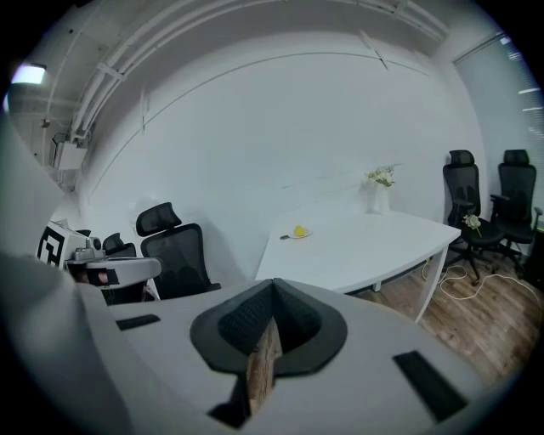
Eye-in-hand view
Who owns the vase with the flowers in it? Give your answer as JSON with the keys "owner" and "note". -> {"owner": null, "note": "The photo doesn't show who owns the vase."}
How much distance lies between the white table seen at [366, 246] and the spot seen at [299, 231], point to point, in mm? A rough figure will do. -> 407 millimeters.
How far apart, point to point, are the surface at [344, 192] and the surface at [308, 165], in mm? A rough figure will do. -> 323 millimeters.
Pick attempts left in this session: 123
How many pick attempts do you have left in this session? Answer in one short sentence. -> I have 123 pick attempts left in this session.
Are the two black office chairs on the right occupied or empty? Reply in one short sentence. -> Both of those chairs are empty.
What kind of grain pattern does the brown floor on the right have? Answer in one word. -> Wood
